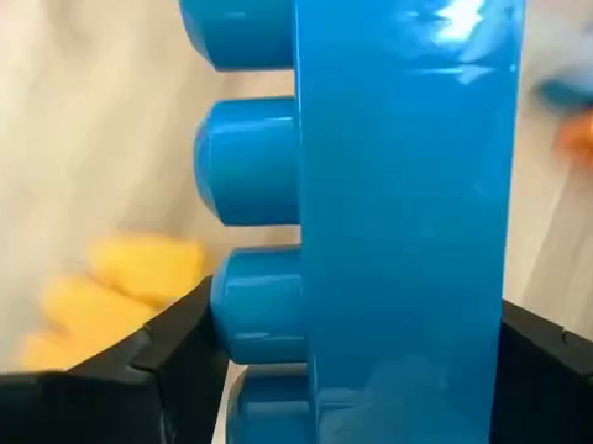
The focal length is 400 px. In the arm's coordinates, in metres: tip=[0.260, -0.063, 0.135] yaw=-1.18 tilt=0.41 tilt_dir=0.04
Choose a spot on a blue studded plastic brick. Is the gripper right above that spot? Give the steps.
Blue studded plastic brick: at (387, 172)
Going straight down, the gripper lands at: (344, 295)
Offset right in the picture ≈ -0.005 m (measured in the arm's xy plane; from this camera angle, the point appears right of the landing spot)
Offset up in the picture ≈ 0.026 m
Picture right, in the arm's axes = (cos(yaw), sin(yaw)) = (cos(-1.18), sin(-1.18)) = (0.381, -0.925)
Picture up, in the arm's axes = (-sin(yaw), cos(yaw)) = (0.925, 0.381)
Move = offset right × picture right + offset up × picture up = -0.005 × (0.381, -0.925) + 0.026 × (0.925, 0.381) = (0.022, 0.015) m
New position = tip + move = (0.260, -0.063) + (0.022, 0.015) = (0.282, -0.048) m
Distance to move = √(0.022² + 0.015²) = 0.027 m
Lined up (within 0.02 m)? 0.027 ≥ 0.02, so no
